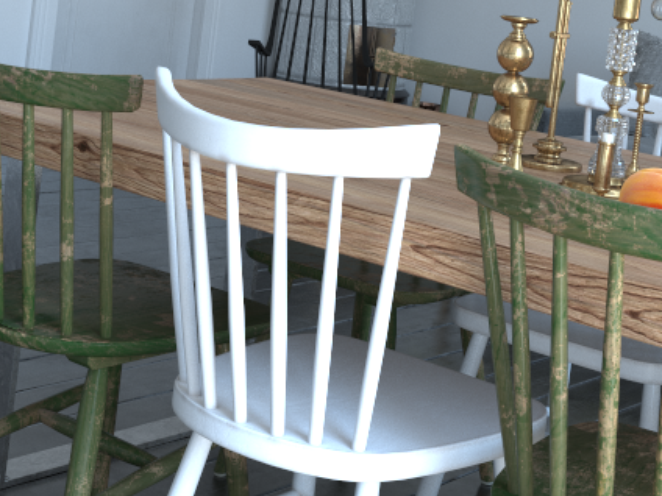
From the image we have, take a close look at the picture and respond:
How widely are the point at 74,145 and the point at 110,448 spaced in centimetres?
50

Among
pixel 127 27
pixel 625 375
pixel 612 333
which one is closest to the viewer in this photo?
pixel 612 333

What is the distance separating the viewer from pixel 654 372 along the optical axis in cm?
219

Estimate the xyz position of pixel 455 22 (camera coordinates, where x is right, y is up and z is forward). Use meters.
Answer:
(0.66, 1.19, 7.25)

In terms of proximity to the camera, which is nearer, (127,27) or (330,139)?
(330,139)

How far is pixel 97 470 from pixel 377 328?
1043 millimetres

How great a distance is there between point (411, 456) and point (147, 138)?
64cm

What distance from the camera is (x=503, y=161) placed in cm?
201

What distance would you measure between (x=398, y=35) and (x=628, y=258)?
5663 millimetres

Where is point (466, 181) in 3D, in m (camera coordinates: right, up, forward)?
(0.15, 0.07, 1.50)

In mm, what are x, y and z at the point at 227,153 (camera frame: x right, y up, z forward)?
(-119, 109, 1600)

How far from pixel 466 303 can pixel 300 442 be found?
31.5 inches

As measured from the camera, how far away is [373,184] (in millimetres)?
1859

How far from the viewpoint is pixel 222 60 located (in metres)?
7.16

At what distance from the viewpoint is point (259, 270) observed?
4412 millimetres

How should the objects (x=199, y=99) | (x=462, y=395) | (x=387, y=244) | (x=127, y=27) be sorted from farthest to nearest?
(x=127, y=27) > (x=199, y=99) > (x=462, y=395) > (x=387, y=244)

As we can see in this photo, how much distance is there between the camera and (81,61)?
21.4 feet

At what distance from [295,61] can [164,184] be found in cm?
528

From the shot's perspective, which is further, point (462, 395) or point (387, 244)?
point (462, 395)

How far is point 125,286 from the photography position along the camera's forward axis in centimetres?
229

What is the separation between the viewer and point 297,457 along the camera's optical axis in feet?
5.53

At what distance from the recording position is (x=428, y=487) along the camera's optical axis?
2484 millimetres

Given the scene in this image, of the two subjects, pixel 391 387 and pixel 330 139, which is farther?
pixel 391 387
